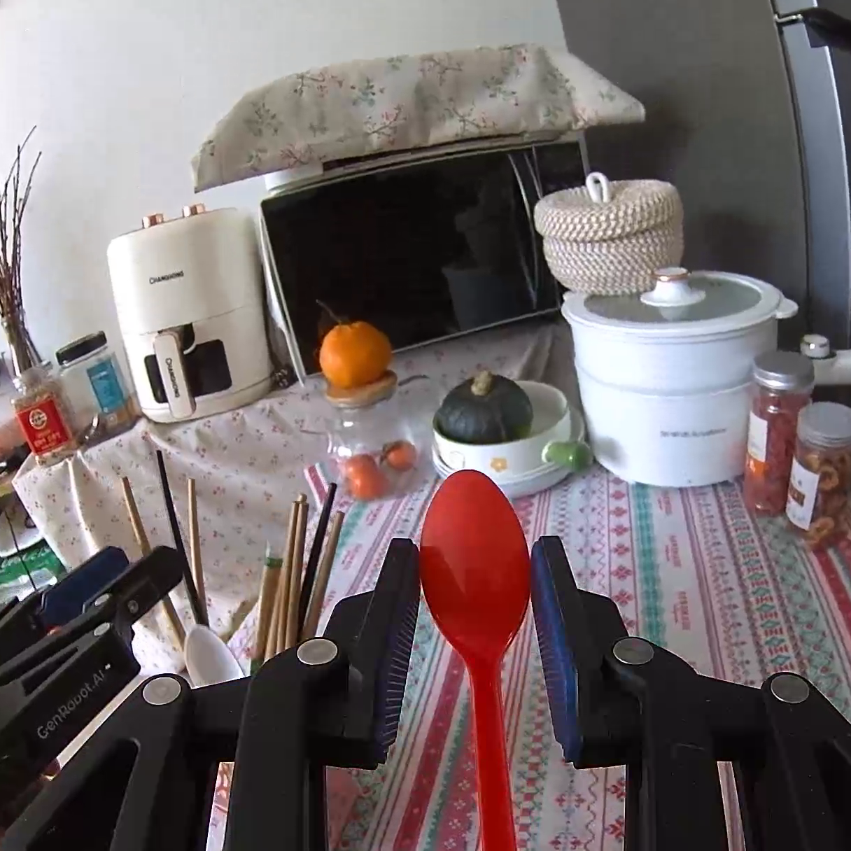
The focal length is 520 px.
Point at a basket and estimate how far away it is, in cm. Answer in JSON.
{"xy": [609, 236], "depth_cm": 49.1}
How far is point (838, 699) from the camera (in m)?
0.25
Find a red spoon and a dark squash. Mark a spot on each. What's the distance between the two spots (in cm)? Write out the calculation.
Red spoon: pixel (473, 542), depth ≈ 11.8 cm
Dark squash: pixel (488, 406), depth ≈ 54.3 cm
Difference in the image plane ≈ 3.8 cm
Depth difference = 54.3 - 11.8 = 42.5 cm
Straight-line distance = sqrt(difference in the image plane^2 + depth difference^2) = sqrt(3.8^2 + 42.5^2) = 42.7 cm
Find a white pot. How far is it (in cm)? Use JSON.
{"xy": [663, 360], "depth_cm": 43.8}
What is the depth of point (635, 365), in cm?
45.5
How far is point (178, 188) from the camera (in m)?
0.77
